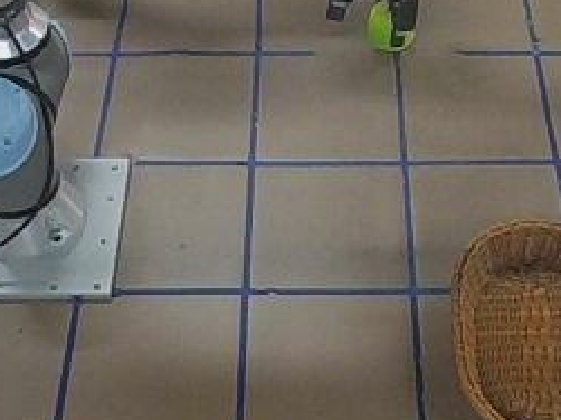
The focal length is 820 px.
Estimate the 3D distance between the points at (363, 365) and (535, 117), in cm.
53.9
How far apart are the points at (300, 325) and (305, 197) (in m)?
0.226
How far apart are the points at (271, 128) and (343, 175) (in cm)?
15.3
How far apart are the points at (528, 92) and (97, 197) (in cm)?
72.4
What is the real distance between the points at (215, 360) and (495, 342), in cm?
38.1
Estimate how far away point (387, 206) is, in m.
1.260
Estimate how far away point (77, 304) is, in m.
1.176
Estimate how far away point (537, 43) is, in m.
1.434
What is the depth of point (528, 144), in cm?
131.6
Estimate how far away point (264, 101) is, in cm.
136.6
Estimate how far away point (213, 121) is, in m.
1.348
